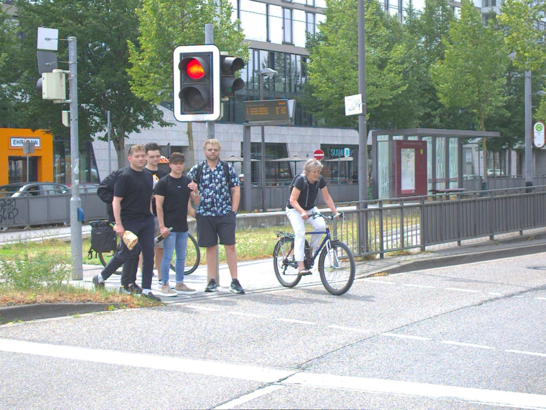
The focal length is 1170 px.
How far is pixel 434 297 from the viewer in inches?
575

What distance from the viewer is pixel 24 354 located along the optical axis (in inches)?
369

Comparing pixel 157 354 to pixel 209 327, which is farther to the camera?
pixel 209 327

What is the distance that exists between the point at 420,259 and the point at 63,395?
1129cm

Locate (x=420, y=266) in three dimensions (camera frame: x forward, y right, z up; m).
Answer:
(18.04, 2.27, -0.94)

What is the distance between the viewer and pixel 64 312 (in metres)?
11.9

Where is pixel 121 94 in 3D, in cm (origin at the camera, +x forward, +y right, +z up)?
(5052, -654, 473)

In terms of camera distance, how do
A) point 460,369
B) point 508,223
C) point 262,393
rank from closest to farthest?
point 262,393 < point 460,369 < point 508,223

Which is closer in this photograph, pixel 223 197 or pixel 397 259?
pixel 223 197

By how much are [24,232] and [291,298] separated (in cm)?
1480

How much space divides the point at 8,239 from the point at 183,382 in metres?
18.4

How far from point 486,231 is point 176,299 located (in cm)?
955

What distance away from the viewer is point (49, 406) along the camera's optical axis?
24.2ft

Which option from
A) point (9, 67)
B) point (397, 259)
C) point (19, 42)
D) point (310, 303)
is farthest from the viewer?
point (19, 42)

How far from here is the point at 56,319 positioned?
37.8ft

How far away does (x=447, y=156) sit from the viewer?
156 feet

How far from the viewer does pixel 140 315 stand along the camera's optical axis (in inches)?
481

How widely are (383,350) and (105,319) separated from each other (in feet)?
9.88

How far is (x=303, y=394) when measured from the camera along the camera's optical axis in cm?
802

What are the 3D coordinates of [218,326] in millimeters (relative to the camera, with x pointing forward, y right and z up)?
(11417, -532, -1174)

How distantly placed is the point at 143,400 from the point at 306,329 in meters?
3.93

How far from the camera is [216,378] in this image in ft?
28.1

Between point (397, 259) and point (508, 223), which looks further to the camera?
point (508, 223)
